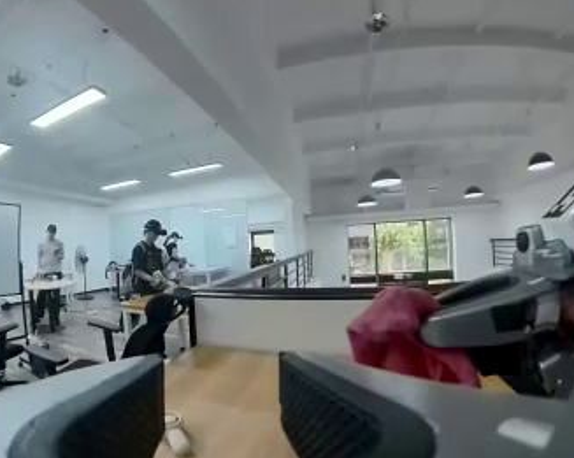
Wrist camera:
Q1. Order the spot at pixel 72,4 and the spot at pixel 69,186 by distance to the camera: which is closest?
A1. the spot at pixel 72,4

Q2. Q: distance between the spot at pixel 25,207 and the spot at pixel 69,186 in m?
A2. 1.24 metres

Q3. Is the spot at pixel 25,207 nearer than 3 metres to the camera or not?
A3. no

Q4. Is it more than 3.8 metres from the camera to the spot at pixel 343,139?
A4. yes

